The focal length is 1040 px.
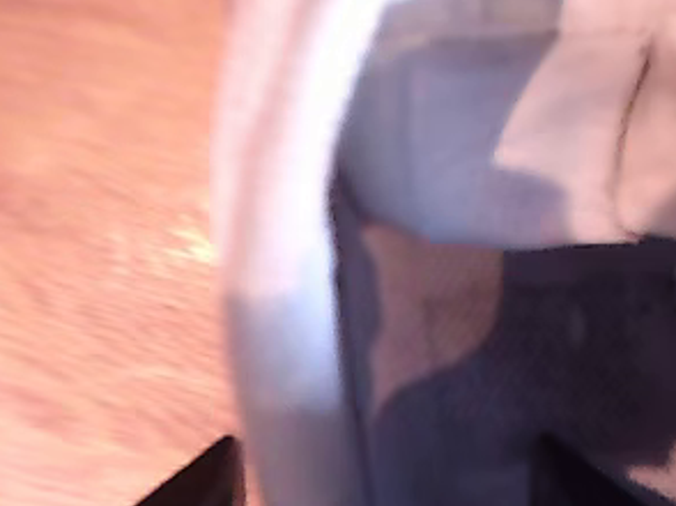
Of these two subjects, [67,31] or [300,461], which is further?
[67,31]

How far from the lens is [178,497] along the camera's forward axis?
11.1cm

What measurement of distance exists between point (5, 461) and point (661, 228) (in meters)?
0.146

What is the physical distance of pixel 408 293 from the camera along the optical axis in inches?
6.30

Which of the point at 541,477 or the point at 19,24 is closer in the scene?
the point at 541,477

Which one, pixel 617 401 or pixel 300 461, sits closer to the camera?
pixel 300 461

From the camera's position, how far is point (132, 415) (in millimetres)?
209

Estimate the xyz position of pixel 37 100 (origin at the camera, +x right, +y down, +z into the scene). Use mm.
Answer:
(-57, -29, 202)

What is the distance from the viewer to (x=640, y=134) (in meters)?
0.132

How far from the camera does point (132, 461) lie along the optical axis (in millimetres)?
211

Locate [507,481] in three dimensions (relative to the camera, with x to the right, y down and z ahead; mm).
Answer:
(25, 34, 157)

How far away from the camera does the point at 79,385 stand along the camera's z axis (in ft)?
0.691

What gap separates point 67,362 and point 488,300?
0.309 feet

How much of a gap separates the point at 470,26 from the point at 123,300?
3.76 inches

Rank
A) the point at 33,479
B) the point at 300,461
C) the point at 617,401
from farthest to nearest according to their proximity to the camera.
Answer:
the point at 33,479, the point at 617,401, the point at 300,461

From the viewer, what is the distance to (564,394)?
0.157 m

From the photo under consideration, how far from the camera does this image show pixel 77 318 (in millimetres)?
208

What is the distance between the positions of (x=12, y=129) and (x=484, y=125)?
0.342 feet

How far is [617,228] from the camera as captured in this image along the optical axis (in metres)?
0.134

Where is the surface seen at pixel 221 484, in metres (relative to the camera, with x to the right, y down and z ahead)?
(-0.013, 0.026, 0.116)

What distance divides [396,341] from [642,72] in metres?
0.055

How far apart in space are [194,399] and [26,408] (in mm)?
36

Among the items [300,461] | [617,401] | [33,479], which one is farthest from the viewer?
[33,479]
